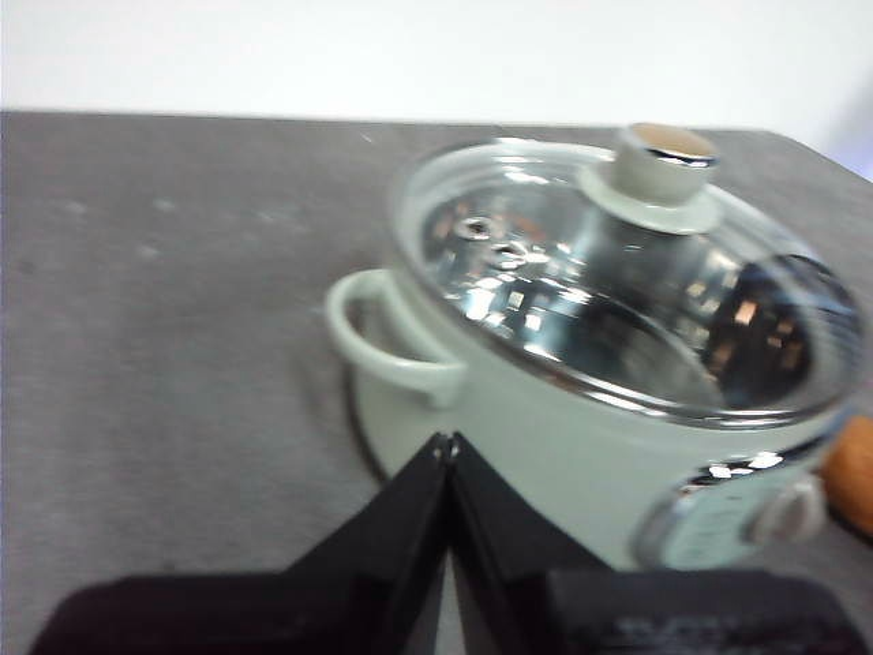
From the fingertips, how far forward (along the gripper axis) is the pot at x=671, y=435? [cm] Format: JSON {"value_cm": 8.3}
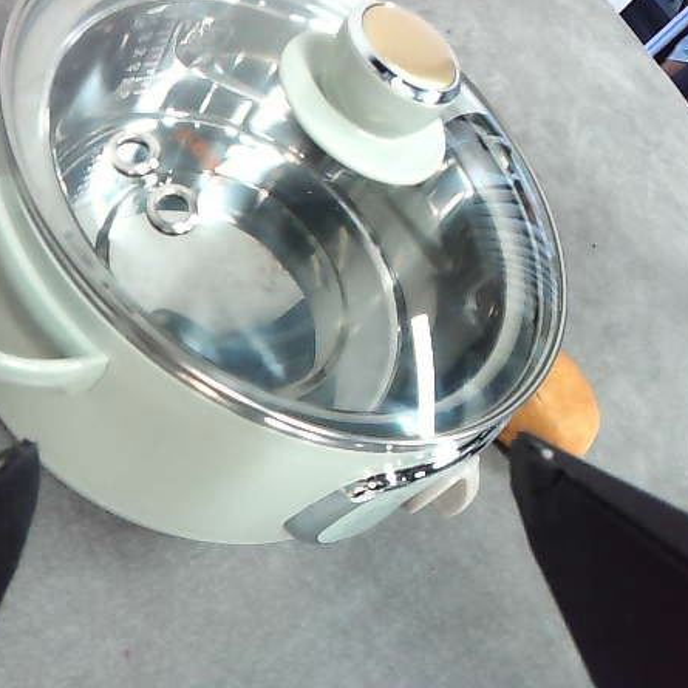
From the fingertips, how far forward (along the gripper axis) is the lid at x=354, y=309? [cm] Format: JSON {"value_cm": 24.8}
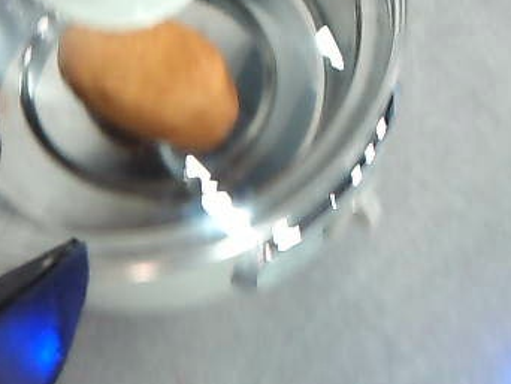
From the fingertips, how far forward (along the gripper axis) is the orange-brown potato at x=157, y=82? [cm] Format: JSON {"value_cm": 18.1}
